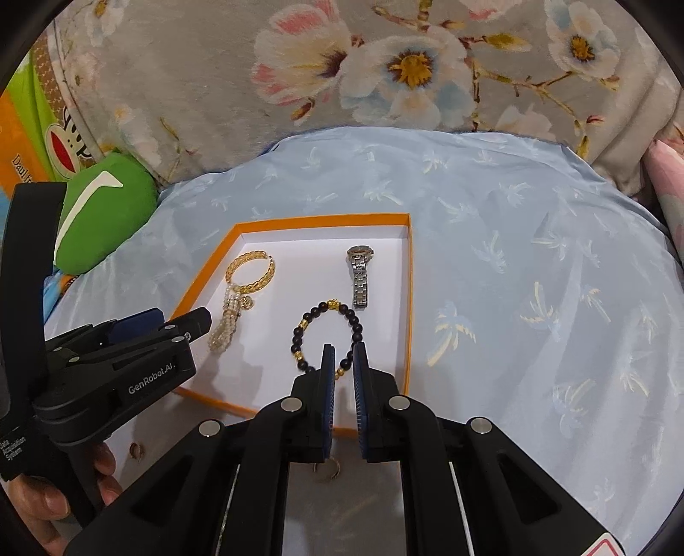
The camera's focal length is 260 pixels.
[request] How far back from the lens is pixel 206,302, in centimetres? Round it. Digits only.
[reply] 25
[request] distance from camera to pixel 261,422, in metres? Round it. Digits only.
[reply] 0.07
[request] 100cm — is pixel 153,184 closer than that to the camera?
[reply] Yep.
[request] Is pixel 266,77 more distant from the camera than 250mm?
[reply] Yep.
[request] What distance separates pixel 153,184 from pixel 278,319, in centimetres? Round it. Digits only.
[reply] 56
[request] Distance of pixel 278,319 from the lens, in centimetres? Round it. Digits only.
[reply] 23
